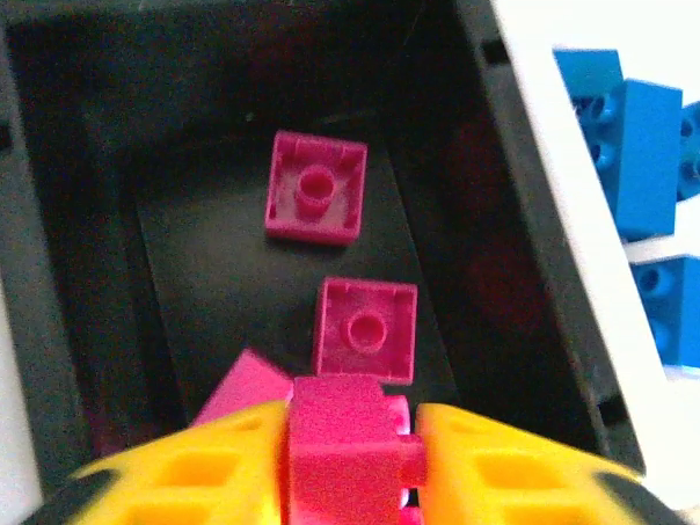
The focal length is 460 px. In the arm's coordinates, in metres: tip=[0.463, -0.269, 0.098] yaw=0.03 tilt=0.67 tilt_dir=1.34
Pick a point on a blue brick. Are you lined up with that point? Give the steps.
Blue brick: pixel (685, 291)
Going straight down, the gripper lands at: (355, 426)
Offset right in the picture ~ 0.094 m
Offset up in the picture ~ 0.032 m
Picture right, in the arm's axes = (cos(yaw), sin(yaw)) = (cos(0.03), sin(0.03)) = (1.000, 0.030)
Picture up, in the arm's axes = (-sin(yaw), cos(yaw)) = (-0.030, 1.000)
Move = offset right * picture right + offset up * picture up = 0.094 * (1.000, 0.030) + 0.032 * (-0.030, 1.000) = (0.093, 0.035) m
New position = tip + move = (0.463, -0.269) + (0.093, 0.035) = (0.556, -0.234) m
Distance to move = sqrt(0.093**2 + 0.035**2) = 0.099 m
Lined up (within 0.02 m)? 0.099 >= 0.02, so no
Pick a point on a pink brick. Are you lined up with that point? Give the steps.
Pink brick: pixel (316, 177)
Going straight down, the gripper lands at: (355, 426)
Offset right in the picture ~ -0.004 m
Offset up in the picture ~ 0.073 m
Picture right, in the arm's axes = (cos(yaw), sin(yaw)) = (cos(0.03), sin(0.03)) = (1.000, 0.030)
Picture up, in the arm's axes = (-sin(yaw), cos(yaw)) = (-0.030, 1.000)
Move = offset right * picture right + offset up * picture up = -0.004 * (1.000, 0.030) + 0.073 * (-0.030, 1.000) = (-0.006, 0.073) m
New position = tip + move = (0.463, -0.269) + (-0.006, 0.073) = (0.457, -0.196) m
Distance to move = sqrt((-0.006)**2 + 0.073**2) = 0.073 m
Lined up (within 0.02 m)? 0.073 >= 0.02, so no
